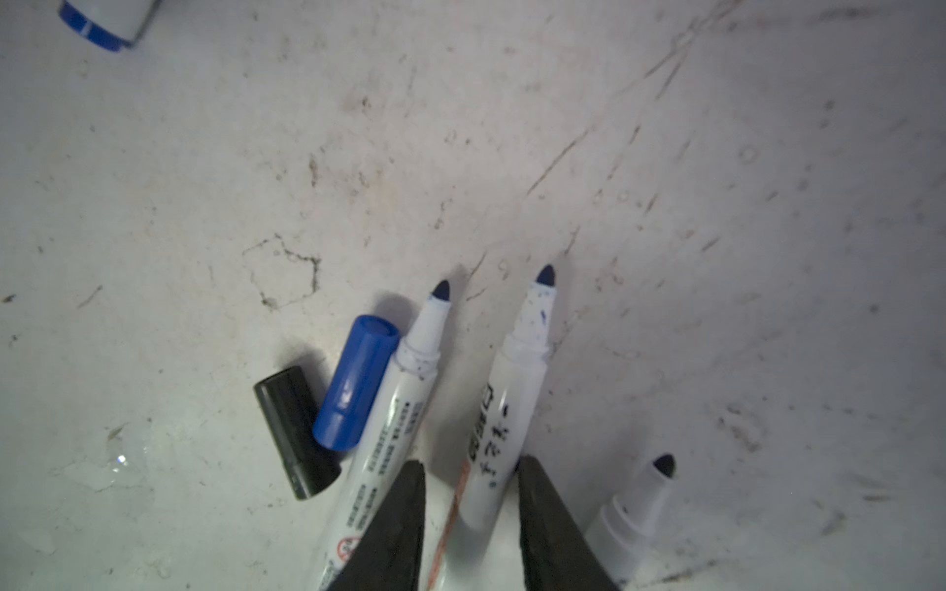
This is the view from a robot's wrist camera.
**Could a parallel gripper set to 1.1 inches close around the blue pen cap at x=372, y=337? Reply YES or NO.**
YES

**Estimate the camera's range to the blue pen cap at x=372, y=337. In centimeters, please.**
8.9 centimeters

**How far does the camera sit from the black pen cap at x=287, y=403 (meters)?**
0.096 meters

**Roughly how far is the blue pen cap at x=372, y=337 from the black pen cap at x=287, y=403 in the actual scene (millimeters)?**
33 millimeters

